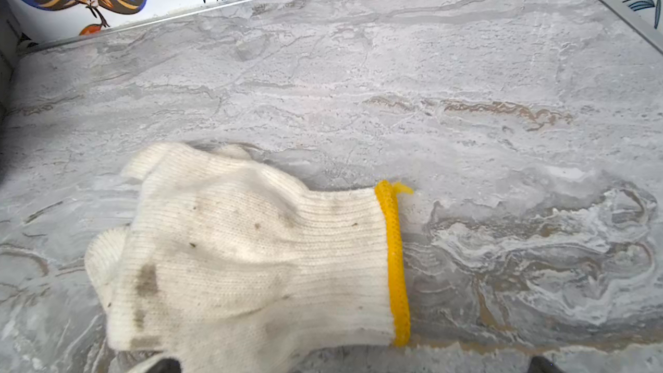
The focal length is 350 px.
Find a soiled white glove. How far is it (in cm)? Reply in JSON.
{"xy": [250, 272], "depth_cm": 15.7}
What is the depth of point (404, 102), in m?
0.239
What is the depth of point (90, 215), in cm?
21.9
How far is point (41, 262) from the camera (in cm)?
20.4
